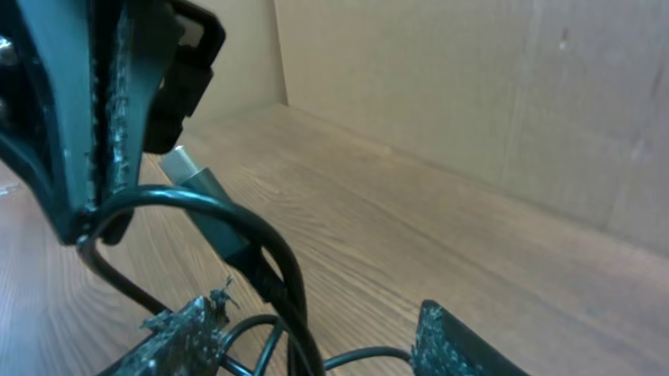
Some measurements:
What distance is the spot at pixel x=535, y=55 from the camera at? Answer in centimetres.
The depth is 46.9 centimetres.
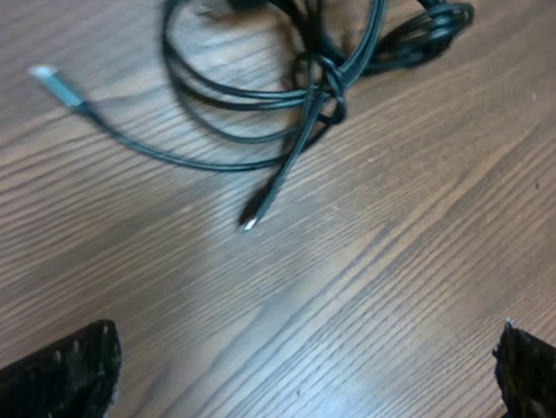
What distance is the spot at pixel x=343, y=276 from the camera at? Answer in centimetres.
The depth is 27.4 centimetres.
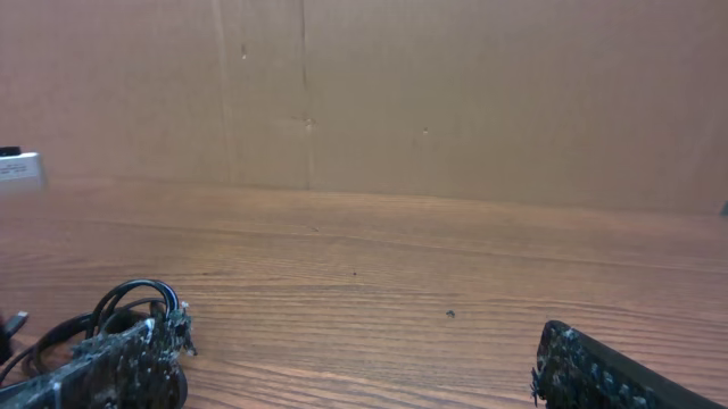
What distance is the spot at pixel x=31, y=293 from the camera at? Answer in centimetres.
The depth is 39.5 centimetres.
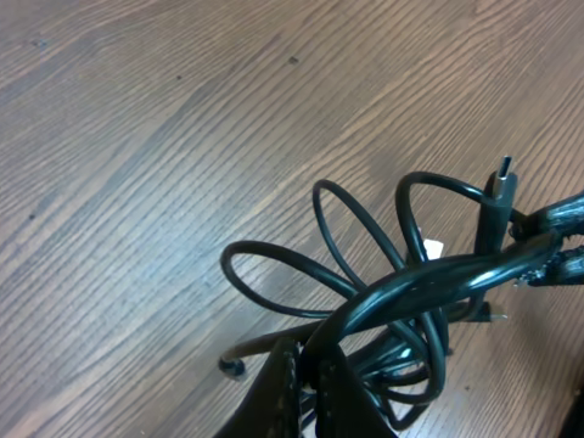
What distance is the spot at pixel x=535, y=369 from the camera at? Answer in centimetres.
The depth is 38.4 centimetres.
